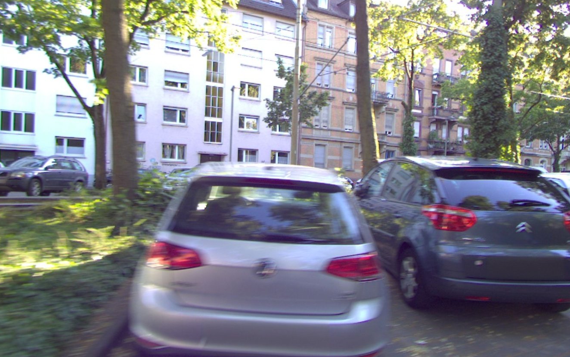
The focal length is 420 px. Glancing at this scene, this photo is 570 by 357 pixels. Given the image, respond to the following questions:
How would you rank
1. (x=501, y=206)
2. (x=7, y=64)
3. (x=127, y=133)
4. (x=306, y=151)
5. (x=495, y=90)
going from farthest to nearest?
(x=306, y=151)
(x=7, y=64)
(x=495, y=90)
(x=127, y=133)
(x=501, y=206)

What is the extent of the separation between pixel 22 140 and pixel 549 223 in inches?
1226

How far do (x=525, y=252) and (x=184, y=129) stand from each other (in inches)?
1237

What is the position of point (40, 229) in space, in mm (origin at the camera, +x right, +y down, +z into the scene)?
(-3175, 633, 5375)

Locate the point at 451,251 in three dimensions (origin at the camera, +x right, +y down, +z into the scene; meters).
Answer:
(1.64, 0.69, 4.24)

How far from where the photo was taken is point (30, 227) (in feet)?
17.9

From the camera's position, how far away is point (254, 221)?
2.62m

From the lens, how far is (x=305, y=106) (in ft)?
79.1

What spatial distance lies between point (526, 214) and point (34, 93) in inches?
1229

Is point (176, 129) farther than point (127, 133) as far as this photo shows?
Yes

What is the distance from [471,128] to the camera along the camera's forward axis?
41.4ft

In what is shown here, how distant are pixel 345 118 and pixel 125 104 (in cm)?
3628

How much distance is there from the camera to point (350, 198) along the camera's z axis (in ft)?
9.69

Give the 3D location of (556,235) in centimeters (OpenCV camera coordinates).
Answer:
(268, 54, 432)

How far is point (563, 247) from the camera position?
14.1ft

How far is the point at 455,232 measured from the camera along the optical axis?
13.9ft

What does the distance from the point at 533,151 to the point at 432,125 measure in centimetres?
1982

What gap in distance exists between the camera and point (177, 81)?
3330cm

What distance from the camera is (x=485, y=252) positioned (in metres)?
4.19

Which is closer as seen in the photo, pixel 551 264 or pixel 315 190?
pixel 315 190

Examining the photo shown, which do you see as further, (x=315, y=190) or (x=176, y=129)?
(x=176, y=129)

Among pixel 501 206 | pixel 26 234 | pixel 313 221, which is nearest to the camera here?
pixel 313 221

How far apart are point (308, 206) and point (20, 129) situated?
3097cm
